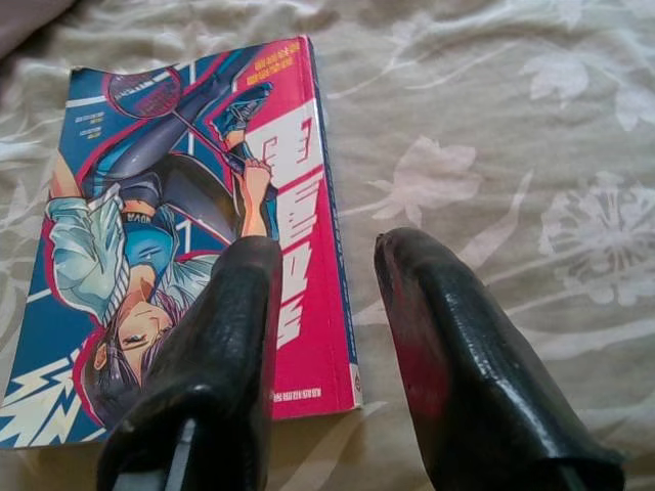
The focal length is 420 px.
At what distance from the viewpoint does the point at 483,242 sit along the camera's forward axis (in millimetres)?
183

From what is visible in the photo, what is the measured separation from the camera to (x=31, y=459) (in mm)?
178

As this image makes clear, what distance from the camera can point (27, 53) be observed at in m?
0.28

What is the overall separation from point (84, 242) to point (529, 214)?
0.21m

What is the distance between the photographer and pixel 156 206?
0.683ft

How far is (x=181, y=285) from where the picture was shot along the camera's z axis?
0.19 metres

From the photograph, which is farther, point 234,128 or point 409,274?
point 234,128

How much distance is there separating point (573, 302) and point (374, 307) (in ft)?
0.27

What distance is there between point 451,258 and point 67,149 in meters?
0.23

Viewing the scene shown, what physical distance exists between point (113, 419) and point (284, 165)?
0.446 feet

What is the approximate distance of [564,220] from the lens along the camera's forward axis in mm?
180

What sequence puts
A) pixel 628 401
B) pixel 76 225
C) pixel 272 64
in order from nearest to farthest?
1. pixel 628 401
2. pixel 76 225
3. pixel 272 64

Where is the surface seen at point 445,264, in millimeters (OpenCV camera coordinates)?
(22, 4, 75)

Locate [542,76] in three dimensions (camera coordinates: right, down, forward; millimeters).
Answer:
(117, -89, 214)

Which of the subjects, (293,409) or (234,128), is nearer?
(293,409)

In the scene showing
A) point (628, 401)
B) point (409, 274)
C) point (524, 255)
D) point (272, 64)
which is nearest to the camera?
point (409, 274)

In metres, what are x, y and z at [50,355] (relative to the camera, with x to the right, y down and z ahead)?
(-0.120, 0.050, 0.180)

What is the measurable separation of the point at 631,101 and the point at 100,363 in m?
0.28

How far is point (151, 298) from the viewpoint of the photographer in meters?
0.19

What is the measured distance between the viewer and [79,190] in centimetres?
21.7

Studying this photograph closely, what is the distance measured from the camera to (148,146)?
0.23 meters

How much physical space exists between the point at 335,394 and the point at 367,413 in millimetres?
18

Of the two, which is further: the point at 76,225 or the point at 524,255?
the point at 76,225
